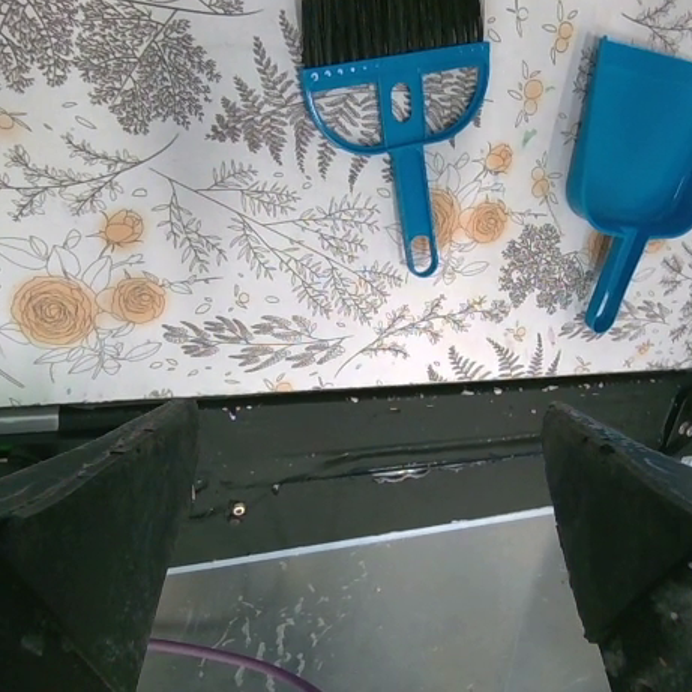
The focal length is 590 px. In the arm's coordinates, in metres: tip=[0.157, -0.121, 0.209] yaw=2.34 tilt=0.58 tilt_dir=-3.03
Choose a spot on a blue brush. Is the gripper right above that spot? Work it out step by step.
Blue brush: at (394, 35)
Where the gripper would land: (235, 232)
Error right in the image ≈ 0.088 m
Error up in the image ≈ 0.099 m
Image right, in the arm's axes = (cos(yaw), sin(yaw)) = (cos(2.34), sin(2.34)) = (-0.696, 0.718)
Image up, in the arm's axes = (-sin(yaw), cos(yaw)) = (-0.718, -0.696)
Move = error right × image right + error up × image up = 0.088 × (-0.696, 0.718) + 0.099 × (-0.718, -0.696) = (-0.132, -0.006) m
New position = tip + move = (0.157, -0.121) + (-0.132, -0.006) = (0.025, -0.127) m
Distance to move = √((-0.132)² + (-0.006)²) = 0.132 m
Lined up (within 0.02 m)? 0.132 ≥ 0.02, so no
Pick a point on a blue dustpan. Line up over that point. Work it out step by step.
Blue dustpan: at (658, 113)
Where the gripper would land: (235, 232)
Error right in the image ≈ 0.280 m
Error up in the image ≈ 0.060 m
Image right, in the arm's axes = (cos(yaw), sin(yaw)) = (cos(2.34), sin(2.34)) = (-0.696, 0.718)
Image up, in the arm's axes = (-sin(yaw), cos(yaw)) = (-0.718, -0.696)
Move = error right × image right + error up × image up = 0.280 × (-0.696, 0.718) + 0.060 × (-0.718, -0.696) = (-0.238, 0.159) m
New position = tip + move = (0.157, -0.121) + (-0.238, 0.159) = (-0.081, 0.038) m
Distance to move = √((-0.238)² + 0.159²) = 0.286 m
Lined up already (within 0.02 m)? 0.286 ≥ 0.02, so no
